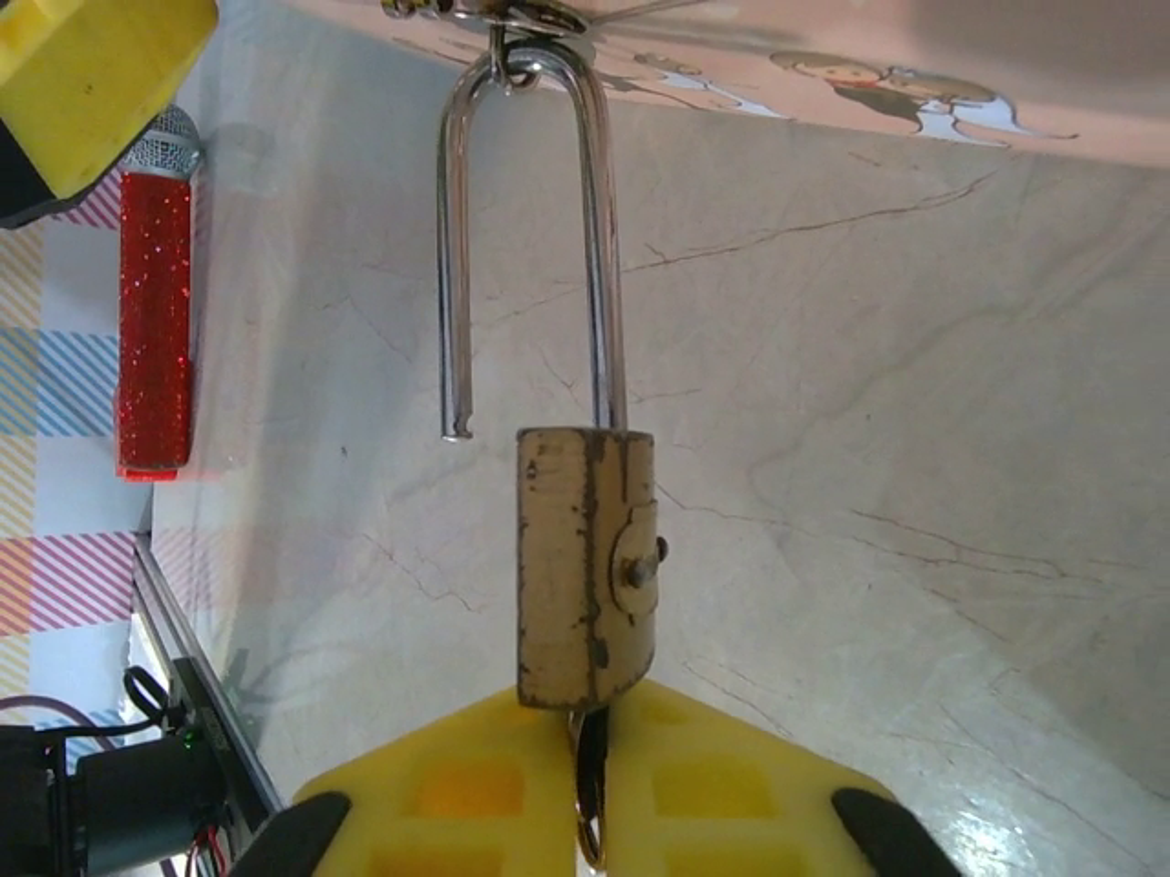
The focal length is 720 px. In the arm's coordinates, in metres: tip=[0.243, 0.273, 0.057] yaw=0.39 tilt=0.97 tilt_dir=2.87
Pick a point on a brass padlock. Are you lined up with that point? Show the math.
Brass padlock: at (585, 567)
Going straight down, the gripper lands at: (799, 652)
Gap right in the image ≈ 0.020 m (measured parallel to the ground, though from here the point appears left of the landing spot)
Gap up in the image ≈ 0.021 m
Image right, in the arm's axes = (cos(yaw), sin(yaw)) = (cos(0.39), sin(0.39)) = (0.925, 0.380)
Image up, in the arm's axes = (-sin(yaw), cos(yaw)) = (-0.380, 0.925)
Move = gap right × image right + gap up × image up = 0.020 × (0.925, 0.380) + 0.021 × (-0.380, 0.925) = (0.011, 0.027) m
New position = tip + move = (0.243, 0.273) + (0.011, 0.027) = (0.254, 0.300) m
Distance to move = √(0.011² + 0.027²) = 0.029 m
Lined up (within 0.02 m)? 0.029 ≥ 0.02, so no
